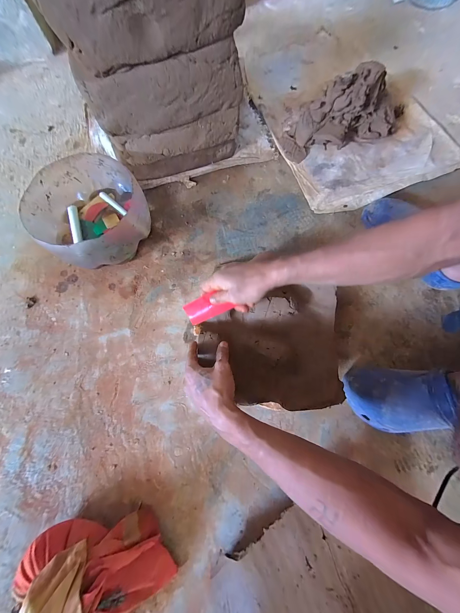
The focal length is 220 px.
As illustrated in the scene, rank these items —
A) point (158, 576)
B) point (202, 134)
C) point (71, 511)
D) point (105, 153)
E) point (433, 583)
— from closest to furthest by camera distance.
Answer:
1. point (433, 583)
2. point (158, 576)
3. point (71, 511)
4. point (202, 134)
5. point (105, 153)

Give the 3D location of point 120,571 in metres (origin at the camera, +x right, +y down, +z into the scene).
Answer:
(-0.158, 0.382, 0.321)

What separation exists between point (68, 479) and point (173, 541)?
220mm

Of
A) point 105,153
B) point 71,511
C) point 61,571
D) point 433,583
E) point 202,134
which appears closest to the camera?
point 433,583

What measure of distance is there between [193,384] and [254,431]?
11.3 centimetres

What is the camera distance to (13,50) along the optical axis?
0.772m

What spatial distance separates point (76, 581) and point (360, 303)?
64.8 centimetres

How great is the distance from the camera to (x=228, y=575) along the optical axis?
33.2cm

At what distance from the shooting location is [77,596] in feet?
0.923

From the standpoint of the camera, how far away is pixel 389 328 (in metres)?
0.483

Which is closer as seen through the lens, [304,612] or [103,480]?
[304,612]

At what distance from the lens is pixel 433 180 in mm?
560

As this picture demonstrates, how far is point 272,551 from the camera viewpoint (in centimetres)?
31.3

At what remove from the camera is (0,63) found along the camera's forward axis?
0.791 m

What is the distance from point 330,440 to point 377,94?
80.1 centimetres

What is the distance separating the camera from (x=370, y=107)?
56.0 cm

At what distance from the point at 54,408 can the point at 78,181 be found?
0.519 meters

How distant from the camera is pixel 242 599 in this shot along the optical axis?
1.030ft

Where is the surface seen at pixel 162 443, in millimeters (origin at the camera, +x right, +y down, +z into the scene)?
(-131, 267, 433)

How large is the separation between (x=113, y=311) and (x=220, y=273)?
29.8 centimetres

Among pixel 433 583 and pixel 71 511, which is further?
pixel 71 511

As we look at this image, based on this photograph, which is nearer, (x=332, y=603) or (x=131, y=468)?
(x=332, y=603)

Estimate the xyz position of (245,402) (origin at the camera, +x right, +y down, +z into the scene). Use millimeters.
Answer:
(26, 165, 382)
